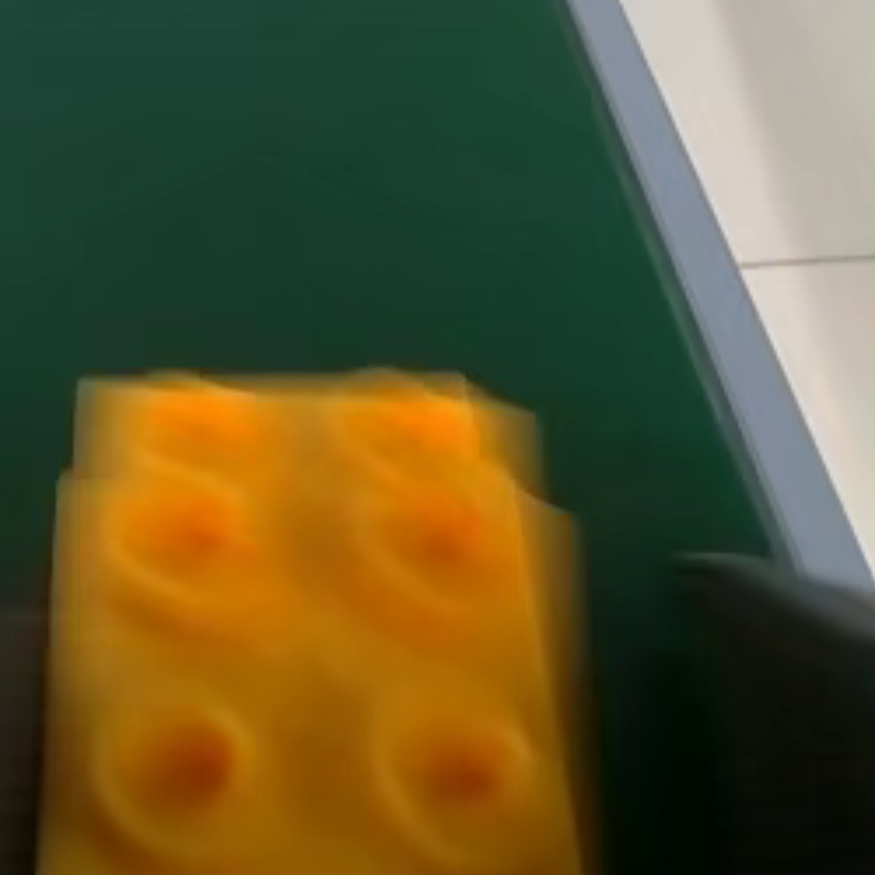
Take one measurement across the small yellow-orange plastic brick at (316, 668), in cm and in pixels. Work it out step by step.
Real size ≈ 3.3 cm
Edges: (52, 665), (563, 671)
Size in the image = √((563 - 52)² + (671 - 665)²) = 511 px
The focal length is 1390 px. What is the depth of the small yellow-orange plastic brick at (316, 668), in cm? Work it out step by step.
Distance = focal length × real size / size in the image = 1390 × 3.3 / 511 = 9.0 cm
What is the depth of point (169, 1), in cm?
14.5
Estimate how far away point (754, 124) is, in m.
0.245
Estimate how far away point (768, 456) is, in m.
0.119
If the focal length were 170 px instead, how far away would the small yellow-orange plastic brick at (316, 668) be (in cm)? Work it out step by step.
Distance = focal length × real size / size in the image = 170 × 3.3 / 511 = 1.1 cm
